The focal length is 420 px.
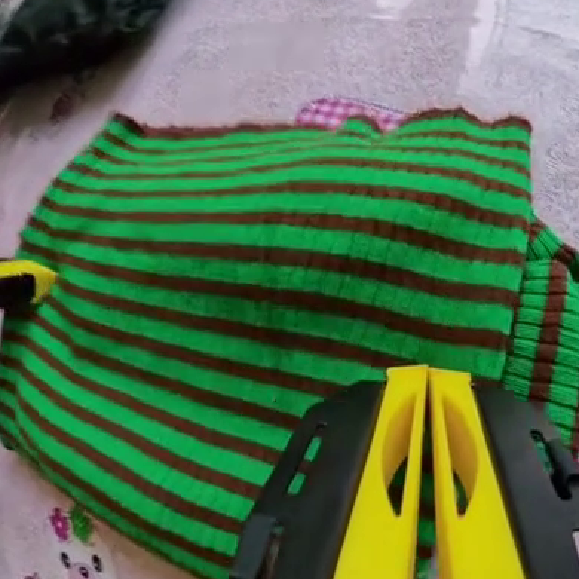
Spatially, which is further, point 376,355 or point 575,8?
point 575,8

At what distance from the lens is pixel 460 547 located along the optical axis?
5.7 centimetres

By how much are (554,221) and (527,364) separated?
0.083 m

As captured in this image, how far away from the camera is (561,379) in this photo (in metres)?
0.137

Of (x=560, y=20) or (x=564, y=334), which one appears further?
(x=560, y=20)

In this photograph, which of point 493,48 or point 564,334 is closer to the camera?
point 564,334

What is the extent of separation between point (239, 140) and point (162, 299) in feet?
0.380

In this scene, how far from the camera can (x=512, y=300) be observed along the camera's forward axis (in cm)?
14.6

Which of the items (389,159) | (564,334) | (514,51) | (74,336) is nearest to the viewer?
(564,334)

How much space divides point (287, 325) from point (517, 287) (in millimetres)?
98

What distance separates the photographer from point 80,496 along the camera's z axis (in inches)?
8.43

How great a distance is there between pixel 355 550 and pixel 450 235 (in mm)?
130

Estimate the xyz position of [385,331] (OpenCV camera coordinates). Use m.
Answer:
(0.038, 0.016, 0.163)

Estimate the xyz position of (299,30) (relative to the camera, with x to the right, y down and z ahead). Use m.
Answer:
(-0.005, -0.203, 0.305)

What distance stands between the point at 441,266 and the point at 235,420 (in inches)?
4.59

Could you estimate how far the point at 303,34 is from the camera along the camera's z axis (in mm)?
301

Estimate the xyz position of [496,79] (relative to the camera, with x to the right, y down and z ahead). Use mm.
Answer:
(113, -132, 216)

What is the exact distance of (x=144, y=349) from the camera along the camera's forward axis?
0.751 feet

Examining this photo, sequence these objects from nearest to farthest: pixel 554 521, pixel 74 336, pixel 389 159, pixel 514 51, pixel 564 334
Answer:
pixel 554 521 → pixel 564 334 → pixel 389 159 → pixel 514 51 → pixel 74 336

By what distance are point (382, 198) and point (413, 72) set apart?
13.0 centimetres

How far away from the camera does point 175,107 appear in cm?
34.1

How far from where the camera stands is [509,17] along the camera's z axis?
22.7cm

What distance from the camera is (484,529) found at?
2.33 inches
